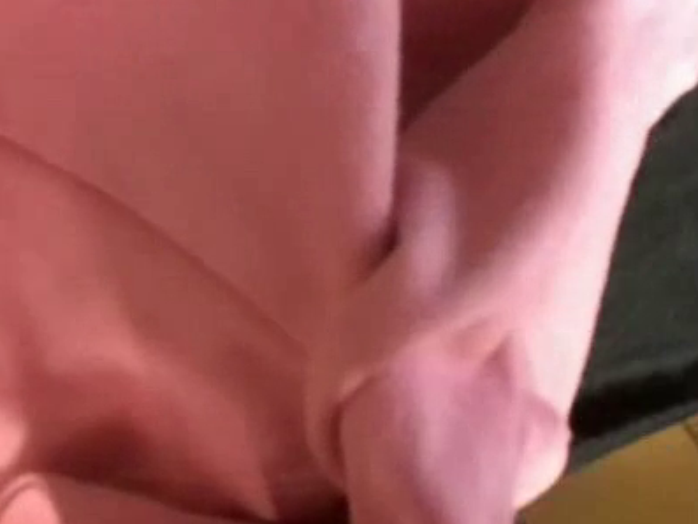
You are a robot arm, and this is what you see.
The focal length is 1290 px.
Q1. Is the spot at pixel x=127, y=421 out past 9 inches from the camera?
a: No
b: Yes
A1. a: No

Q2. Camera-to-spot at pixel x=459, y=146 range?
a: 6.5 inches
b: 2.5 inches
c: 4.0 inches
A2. a: 6.5 inches

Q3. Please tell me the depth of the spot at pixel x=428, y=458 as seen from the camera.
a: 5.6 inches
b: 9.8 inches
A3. a: 5.6 inches

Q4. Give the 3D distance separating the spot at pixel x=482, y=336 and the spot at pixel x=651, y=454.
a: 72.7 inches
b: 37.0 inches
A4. b: 37.0 inches

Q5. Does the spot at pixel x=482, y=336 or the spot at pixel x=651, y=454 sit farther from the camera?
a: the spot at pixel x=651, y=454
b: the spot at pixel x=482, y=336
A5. a: the spot at pixel x=651, y=454

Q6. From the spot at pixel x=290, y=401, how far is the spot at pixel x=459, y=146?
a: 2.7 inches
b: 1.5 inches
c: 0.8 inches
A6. b: 1.5 inches

